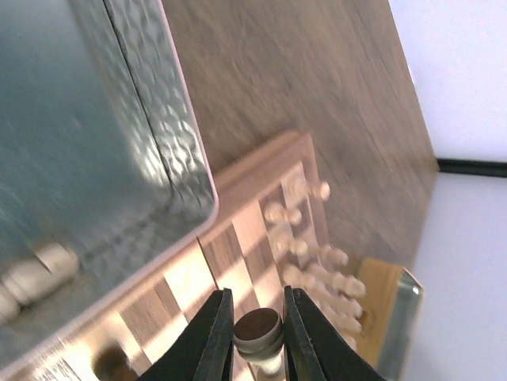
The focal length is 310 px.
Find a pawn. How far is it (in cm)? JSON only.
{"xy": [319, 190], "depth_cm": 24.3}
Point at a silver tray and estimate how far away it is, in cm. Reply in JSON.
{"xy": [106, 178], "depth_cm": 17.1}
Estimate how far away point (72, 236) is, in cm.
16.2
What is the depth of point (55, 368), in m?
0.143
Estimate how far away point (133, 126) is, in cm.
18.0
